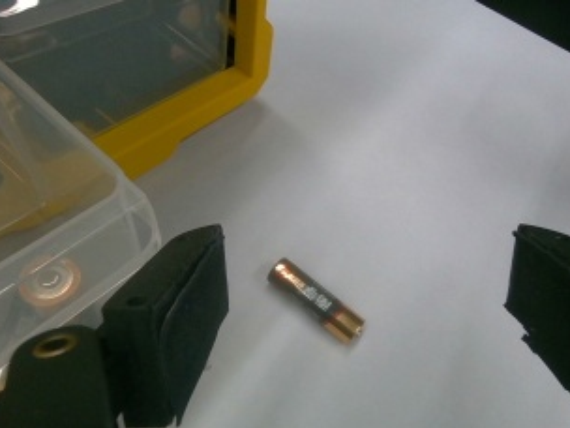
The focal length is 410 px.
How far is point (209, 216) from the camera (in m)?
0.213
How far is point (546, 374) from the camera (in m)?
0.208
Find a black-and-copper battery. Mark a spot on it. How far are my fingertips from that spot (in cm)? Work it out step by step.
Where the fingertips would meet: at (362, 252), depth ≈ 11.4 cm
Black-and-copper battery: at (344, 323), depth ≈ 18.4 cm
Forward = object depth - fingertip depth = 18.4 - 11.4 = 7.0 cm
Right of the fingertips ≈ -0.2 cm
Down from the fingertips ≈ 3.7 cm
Distance = √(forward² + right² + down²) = √(7.0² + (-0.2)² + 3.7²) = 7.9 cm
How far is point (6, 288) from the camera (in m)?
0.077
